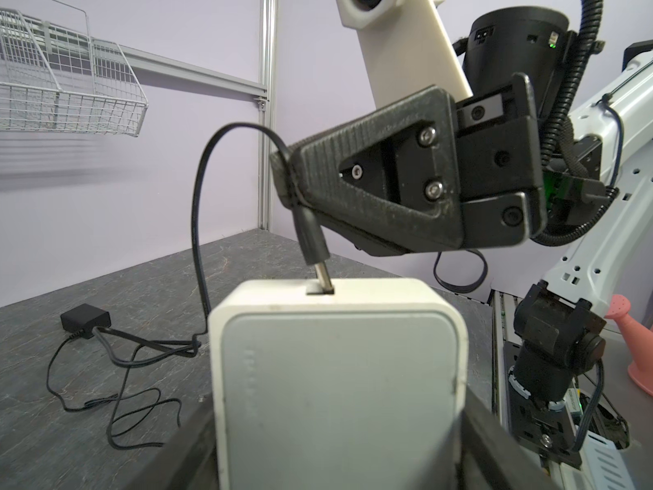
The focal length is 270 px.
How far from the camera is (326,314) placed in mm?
71

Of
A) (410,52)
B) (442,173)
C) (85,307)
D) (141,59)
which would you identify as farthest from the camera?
(141,59)

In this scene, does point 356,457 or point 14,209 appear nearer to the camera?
point 356,457

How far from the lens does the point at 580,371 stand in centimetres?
32.0

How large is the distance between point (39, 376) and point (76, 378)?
43 millimetres

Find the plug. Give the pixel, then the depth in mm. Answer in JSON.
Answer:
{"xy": [309, 237], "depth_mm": 86}

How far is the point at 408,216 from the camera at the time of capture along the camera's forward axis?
0.347 ft

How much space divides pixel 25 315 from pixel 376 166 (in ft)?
1.954

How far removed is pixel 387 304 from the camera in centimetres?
7.1

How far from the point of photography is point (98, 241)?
566 mm

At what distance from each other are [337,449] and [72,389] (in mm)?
414

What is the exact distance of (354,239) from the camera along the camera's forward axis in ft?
0.386

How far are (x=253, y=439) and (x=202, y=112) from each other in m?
0.781

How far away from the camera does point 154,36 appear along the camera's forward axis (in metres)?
0.558

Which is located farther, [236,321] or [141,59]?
[141,59]

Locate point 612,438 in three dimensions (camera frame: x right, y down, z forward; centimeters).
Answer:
(35.8, 22.7, 33.8)

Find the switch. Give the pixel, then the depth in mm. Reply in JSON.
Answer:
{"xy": [337, 382], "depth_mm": 72}

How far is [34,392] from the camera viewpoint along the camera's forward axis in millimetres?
329

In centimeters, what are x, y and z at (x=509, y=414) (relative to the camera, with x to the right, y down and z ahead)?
(23.5, 20.2, 34.9)
